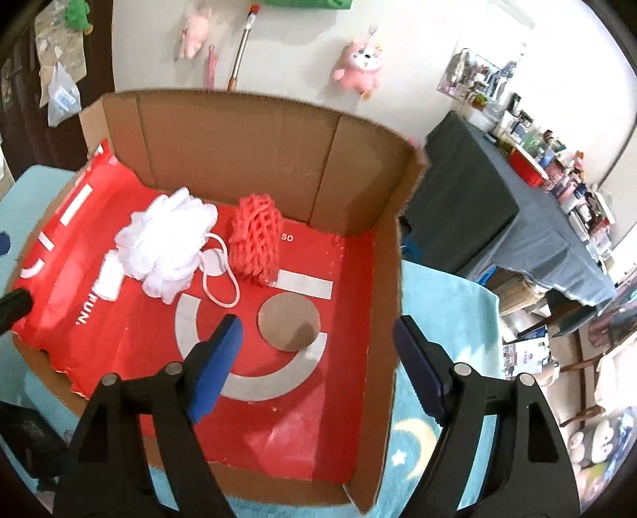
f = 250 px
How far is the point at (345, 452) from where the picture was taken in inches? Just the number.
5.7
In the actual world, the point at (417, 447) is how far from the point at (345, 452) in inches? Just the number.
3.1
The point at (417, 447) is how far from the camera in inches? Just the number.
6.4
